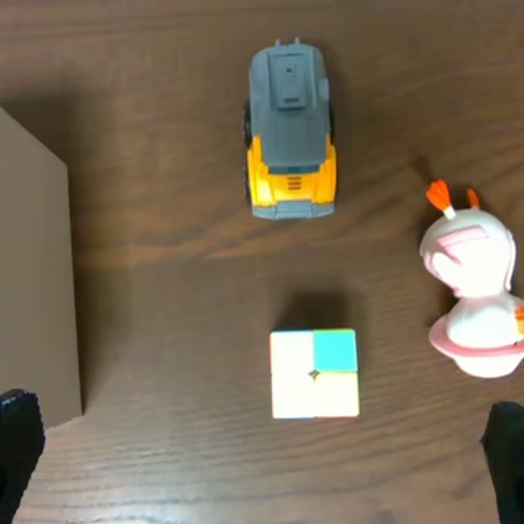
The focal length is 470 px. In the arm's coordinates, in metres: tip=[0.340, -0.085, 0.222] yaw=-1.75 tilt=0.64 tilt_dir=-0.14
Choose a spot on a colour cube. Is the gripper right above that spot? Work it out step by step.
Colour cube: at (310, 373)
Going straight down, the gripper lands at: (269, 385)
Error right in the picture ≈ 0.023 m
Error up in the picture ≈ 0.007 m
Picture right, in the arm's axes = (cos(yaw), sin(yaw)) = (cos(-1.75), sin(-1.75)) = (-0.178, -0.984)
Picture up, in the arm's axes = (-sin(yaw), cos(yaw)) = (0.984, -0.178)
Move = error right · picture right + error up · picture up = 0.023 · (-0.178, -0.984) + 0.007 · (0.984, -0.178) = (0.003, -0.024) m
Target = tip + move = (0.340, -0.085) + (0.003, -0.024) = (0.343, -0.109) m
Length of the move = √(0.003² + (-0.024)²) = 0.024 m
Lined up (within 0.02 m)? 0.024 ≥ 0.02, so no
